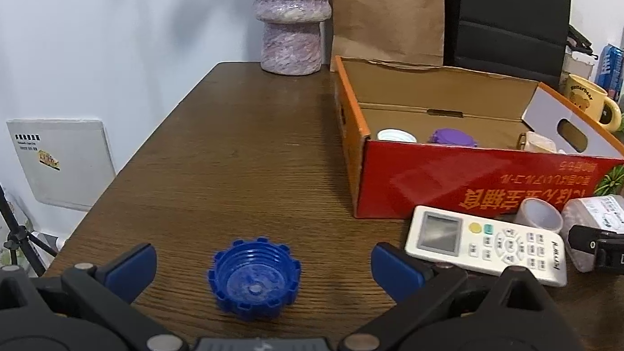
Quick one: is the blue cap under 0.03 m wide? no
